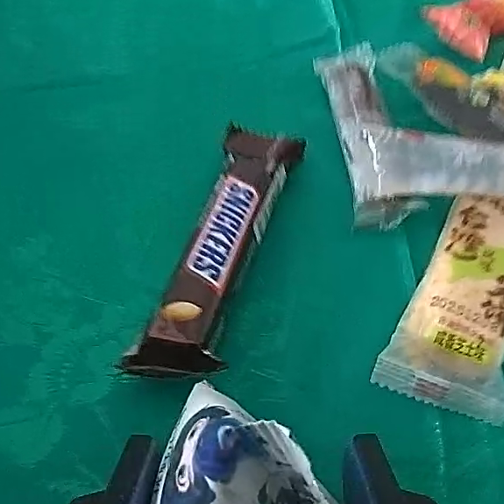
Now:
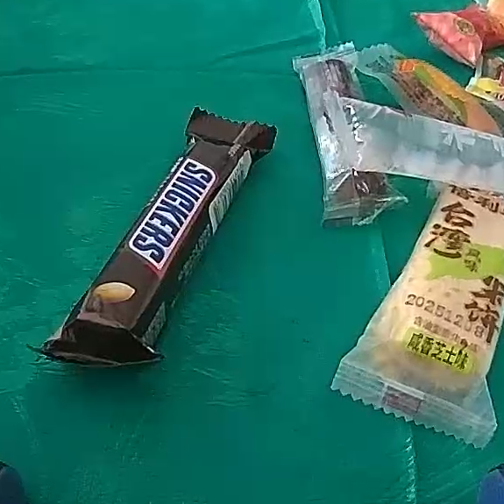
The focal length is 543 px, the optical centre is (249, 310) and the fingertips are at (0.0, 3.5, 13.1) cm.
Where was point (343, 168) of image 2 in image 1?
[367, 194]
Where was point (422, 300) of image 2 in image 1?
[445, 301]
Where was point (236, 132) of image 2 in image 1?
[269, 146]
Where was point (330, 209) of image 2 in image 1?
[360, 216]
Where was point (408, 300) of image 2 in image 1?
[432, 301]
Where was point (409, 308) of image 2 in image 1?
[434, 309]
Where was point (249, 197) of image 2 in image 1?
[285, 207]
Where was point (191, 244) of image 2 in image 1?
[241, 259]
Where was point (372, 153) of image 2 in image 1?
[390, 180]
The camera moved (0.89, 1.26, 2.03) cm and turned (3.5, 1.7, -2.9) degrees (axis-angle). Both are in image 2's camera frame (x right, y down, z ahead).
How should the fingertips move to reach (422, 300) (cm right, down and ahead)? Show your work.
Same point in image 1: (445, 301)
Lens distortion: small
Without the rotation = (445, 301) rotated by (-3.5, -1.7, 2.9) degrees = (427, 344)
Parallax in y = 344 - 300 = 44 px
Pixels from centre = 344 - 310 = 34 px
Depth = (focal length * move down - pixels from centre * move ahead) / parallax = (543 * 1.26 - 34 * 2.03) / 44 = (684.18 - 69.02) / 44 = 615.16 / 44 = 14.0 cm
Right of the camera = (x - centre x) * depth / focal length = (422 - 249) * 14.0 / 543 = 4.5 cm
Down from the camera = (y - centre y) * depth / focal length = (300 - 310) * 14.0 / 543 = -0.3 cm
From the fingertips = (right, down, depth) - fingertips = (4.5, -0.3, 14.0) - (0.0, 3.5, 13.1) = (4.5, -3.8, 0.9) cm
Would the fingertips close on that exact spot? no
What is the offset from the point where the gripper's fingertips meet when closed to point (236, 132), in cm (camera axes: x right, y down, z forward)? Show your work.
Same point in image 1: (269, 146)
Lens distortion: small
Without the rotation = (269, 146) rotated by (-3.5, -1.7, 2.9) degrees = (260, 182)
Parallax in y = 182 - 132 = 50 px
Pixels from centre = 182 - 310 = -128 px
Depth = (focal length * move down - pixels from centre * move ahead) / parallax = (543 * 1.26 - (-128) * 2.03) / 50 = (684.18 - (-259.84)) / 50 = 944.02 / 50 = 18.9 cm
Right of the camera: about -0.5 cm
Down from the camera: about -6.4 cm
From the fingertips = (right, down, depth) - fingertips = (-0.5, -6.4, 18.9) - (0.0, 3.5, 13.1) = (-0.5, -9.9, 5.8) cm
Would the fingertips close on that exact spot? no
